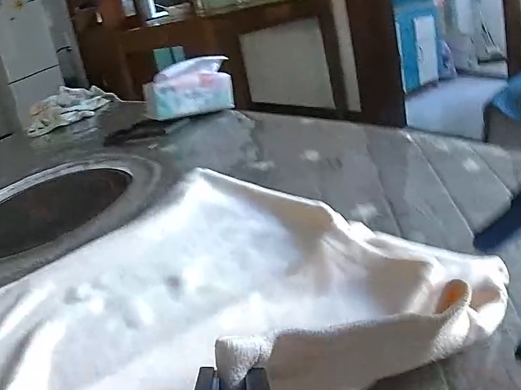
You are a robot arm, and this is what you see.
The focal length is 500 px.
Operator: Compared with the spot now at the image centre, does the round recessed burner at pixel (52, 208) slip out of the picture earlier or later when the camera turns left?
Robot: later
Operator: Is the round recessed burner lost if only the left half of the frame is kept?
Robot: no
